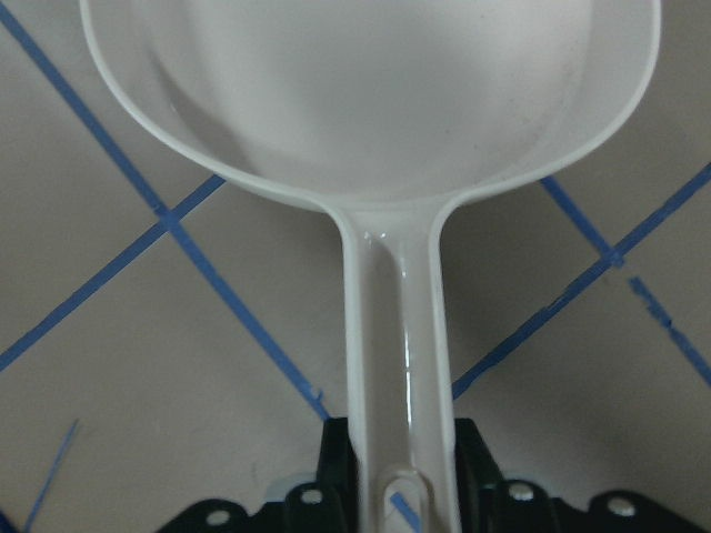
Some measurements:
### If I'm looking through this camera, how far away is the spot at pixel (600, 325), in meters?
0.394

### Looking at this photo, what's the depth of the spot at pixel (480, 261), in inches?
15.5

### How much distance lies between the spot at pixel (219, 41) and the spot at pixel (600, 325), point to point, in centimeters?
33.2

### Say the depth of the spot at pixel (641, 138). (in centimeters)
39.7

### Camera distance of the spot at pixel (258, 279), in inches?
15.5

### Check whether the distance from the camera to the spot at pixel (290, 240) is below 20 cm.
No

